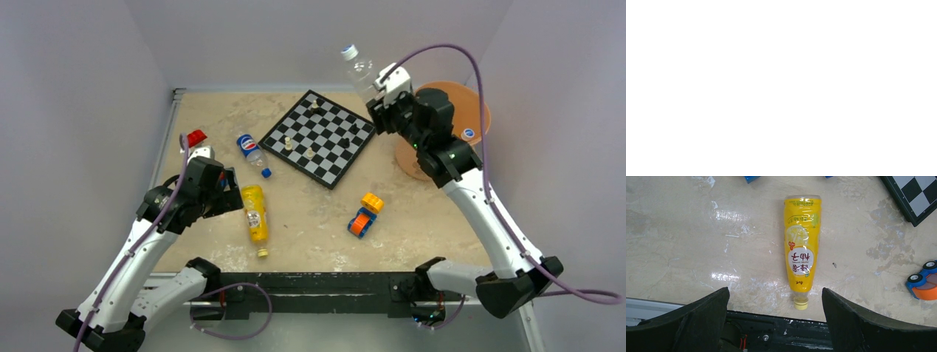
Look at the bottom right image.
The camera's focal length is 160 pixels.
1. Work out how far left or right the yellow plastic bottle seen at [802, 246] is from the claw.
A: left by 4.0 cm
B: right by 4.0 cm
B
